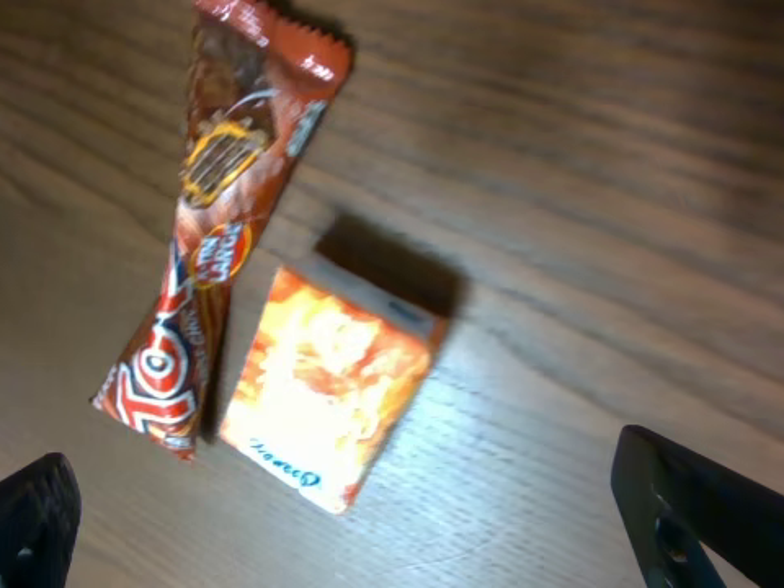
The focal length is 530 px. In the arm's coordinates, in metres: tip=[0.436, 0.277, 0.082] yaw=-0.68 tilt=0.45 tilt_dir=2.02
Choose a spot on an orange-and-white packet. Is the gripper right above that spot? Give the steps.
Orange-and-white packet: pixel (343, 348)
Where the gripper would land: (420, 367)
Error right in the picture: about -0.022 m
Error up in the picture: about 0.003 m
Picture right, in the arm's axes = (cos(yaw), sin(yaw)) = (cos(-0.68), sin(-0.68)) = (0.778, -0.629)
Picture up, in the arm's axes = (-sin(yaw), cos(yaw)) = (0.629, 0.778)
Move = error right * picture right + error up * picture up = -0.022 * (0.778, -0.629) + 0.003 * (0.629, 0.778) = (-0.015, 0.016) m
New position = tip + move = (0.436, 0.277) + (-0.015, 0.016) = (0.421, 0.293) m
Distance to move = sqrt((-0.015)^2 + 0.016^2) = 0.022 m
Lined up (within 0.02 m)? 0.022 >= 0.02, so no
